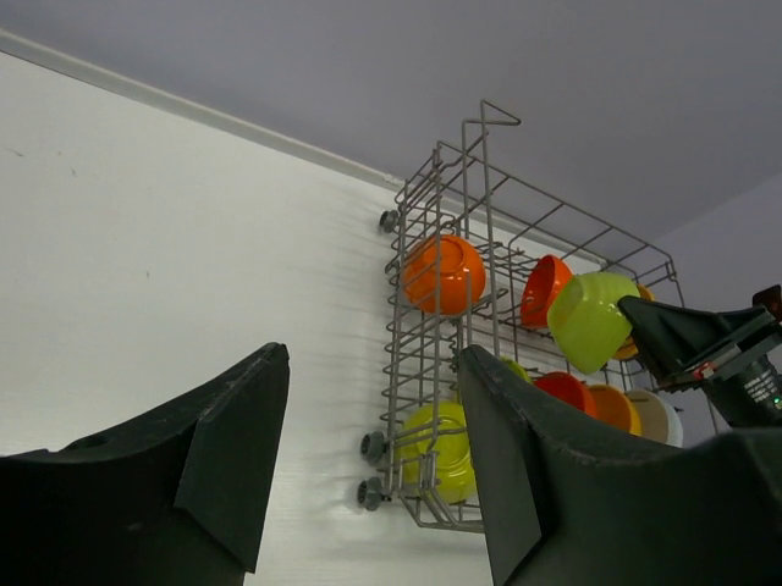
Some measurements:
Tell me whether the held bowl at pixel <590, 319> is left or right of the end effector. Right.
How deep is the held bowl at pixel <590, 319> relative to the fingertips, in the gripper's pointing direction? 183 millimeters.
